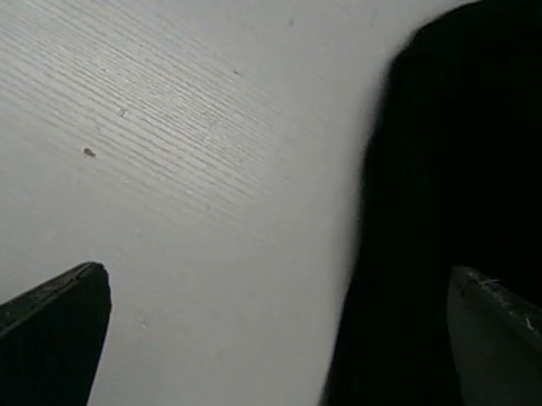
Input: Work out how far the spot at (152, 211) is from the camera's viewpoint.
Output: Roughly 365 millimeters from the viewpoint.
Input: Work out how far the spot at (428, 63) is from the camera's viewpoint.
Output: Roughly 434 millimeters from the viewpoint.
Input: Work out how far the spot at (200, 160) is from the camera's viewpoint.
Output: Roughly 376 millimeters from the viewpoint.
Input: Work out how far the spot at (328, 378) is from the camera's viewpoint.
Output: Roughly 421 millimeters from the viewpoint.
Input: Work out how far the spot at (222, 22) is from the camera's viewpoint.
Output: Roughly 378 millimeters from the viewpoint.
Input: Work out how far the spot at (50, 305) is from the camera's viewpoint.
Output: Roughly 117 millimeters from the viewpoint.
